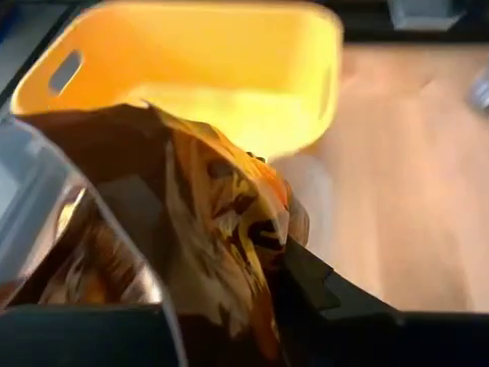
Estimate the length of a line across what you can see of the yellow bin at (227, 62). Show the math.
Actual size: about 21.2 cm
Edges: (25, 76), (338, 80)
Size in the image = sqrt((338 - 25)^2 + (80 - 76)^2) = 313 px
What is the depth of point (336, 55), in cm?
21.5
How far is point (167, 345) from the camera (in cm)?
3.5
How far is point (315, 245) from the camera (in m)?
0.228
